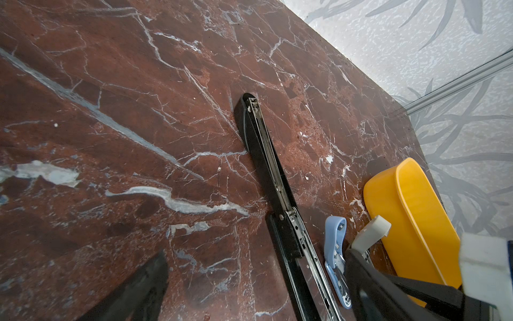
Looking at this photo, what's the depth of the yellow tray seen at (421, 243)? Roughly is fine. Answer: approximately 26 centimetres
Tell me which way, left or right, the TCP should go for the yellow tray seen at (421, 243). Answer: right
